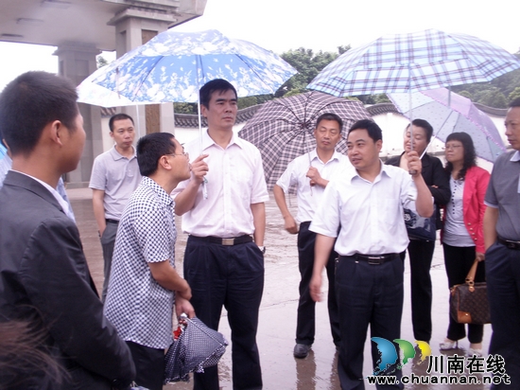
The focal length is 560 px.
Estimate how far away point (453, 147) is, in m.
3.979
